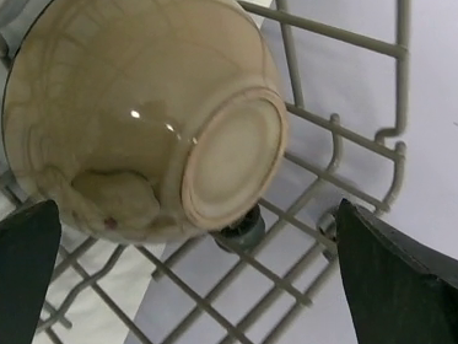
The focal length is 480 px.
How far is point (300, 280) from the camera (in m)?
0.243
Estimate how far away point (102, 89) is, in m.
0.141
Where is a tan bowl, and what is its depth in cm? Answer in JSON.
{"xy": [146, 116], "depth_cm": 14.2}
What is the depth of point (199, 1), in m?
0.155
